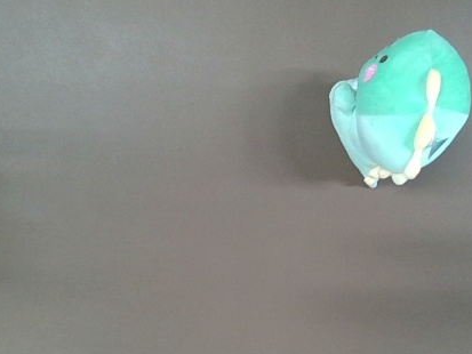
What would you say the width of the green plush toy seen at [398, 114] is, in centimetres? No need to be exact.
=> 11 centimetres wide.
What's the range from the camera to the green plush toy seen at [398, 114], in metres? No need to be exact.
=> 0.39 metres or so.
